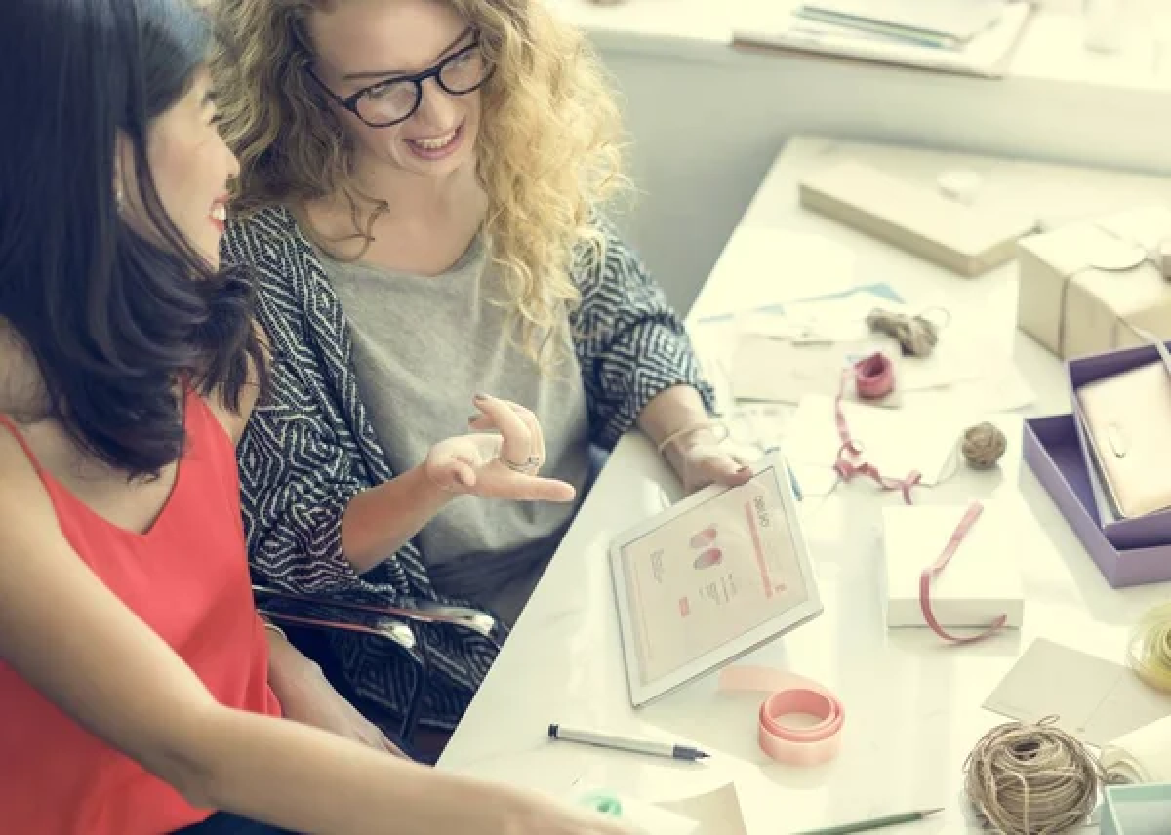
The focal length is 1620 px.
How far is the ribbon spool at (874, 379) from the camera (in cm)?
202.5
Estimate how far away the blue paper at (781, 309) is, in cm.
220.9
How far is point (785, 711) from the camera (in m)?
1.545
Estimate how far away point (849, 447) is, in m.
1.912
